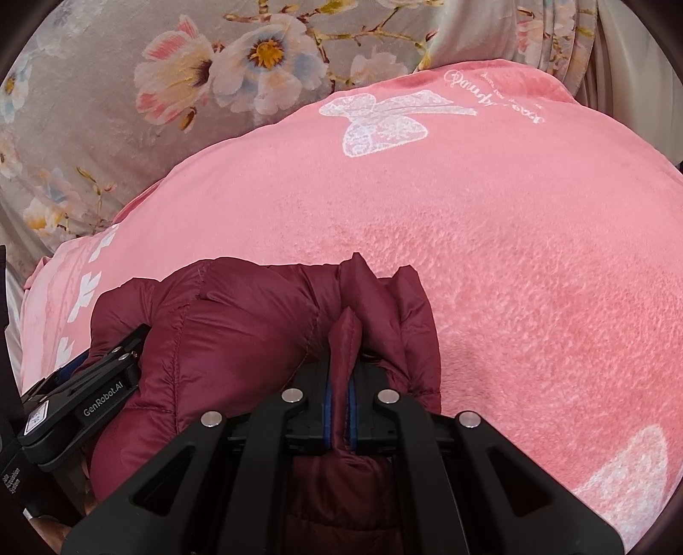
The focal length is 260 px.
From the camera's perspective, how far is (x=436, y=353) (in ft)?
0.343

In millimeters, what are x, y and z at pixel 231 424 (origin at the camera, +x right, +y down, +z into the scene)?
(-34, 46, 68)

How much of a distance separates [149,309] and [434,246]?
0.191 meters

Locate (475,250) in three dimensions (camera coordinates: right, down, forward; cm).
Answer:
(8.4, -1.7, 14.8)

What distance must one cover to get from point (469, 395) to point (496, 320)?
41mm

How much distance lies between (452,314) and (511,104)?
41.1 centimetres

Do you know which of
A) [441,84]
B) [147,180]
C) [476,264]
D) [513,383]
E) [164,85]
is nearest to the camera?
[513,383]

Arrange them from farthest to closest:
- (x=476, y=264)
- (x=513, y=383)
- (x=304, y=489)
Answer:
(x=476, y=264) → (x=513, y=383) → (x=304, y=489)

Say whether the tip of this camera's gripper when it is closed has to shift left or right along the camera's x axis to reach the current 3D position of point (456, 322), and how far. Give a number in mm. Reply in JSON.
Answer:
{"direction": "right", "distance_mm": 58}

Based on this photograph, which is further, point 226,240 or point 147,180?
point 147,180

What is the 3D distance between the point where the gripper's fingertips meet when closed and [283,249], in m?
0.104

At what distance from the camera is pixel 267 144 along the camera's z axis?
345 millimetres

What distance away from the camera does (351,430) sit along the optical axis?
0.223 feet

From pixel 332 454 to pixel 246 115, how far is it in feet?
1.818

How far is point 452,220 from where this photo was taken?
170 millimetres

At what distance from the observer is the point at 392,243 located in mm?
171

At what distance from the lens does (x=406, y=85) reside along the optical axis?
0.410 metres

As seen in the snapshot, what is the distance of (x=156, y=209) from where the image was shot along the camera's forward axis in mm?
362

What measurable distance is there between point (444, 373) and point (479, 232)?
0.098m

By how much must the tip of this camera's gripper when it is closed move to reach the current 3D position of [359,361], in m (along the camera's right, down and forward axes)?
(0.006, -0.004, -0.031)

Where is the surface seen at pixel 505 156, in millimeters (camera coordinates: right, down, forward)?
(165, -122, 205)

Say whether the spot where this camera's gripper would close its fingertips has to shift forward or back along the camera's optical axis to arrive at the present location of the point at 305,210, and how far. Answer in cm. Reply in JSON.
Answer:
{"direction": "forward", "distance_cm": 9.9}

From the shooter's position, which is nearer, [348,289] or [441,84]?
[348,289]

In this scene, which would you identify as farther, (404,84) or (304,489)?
(404,84)

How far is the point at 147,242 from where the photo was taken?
32.4 centimetres

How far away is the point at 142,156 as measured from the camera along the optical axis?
1.269 ft

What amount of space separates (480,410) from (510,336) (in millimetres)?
40
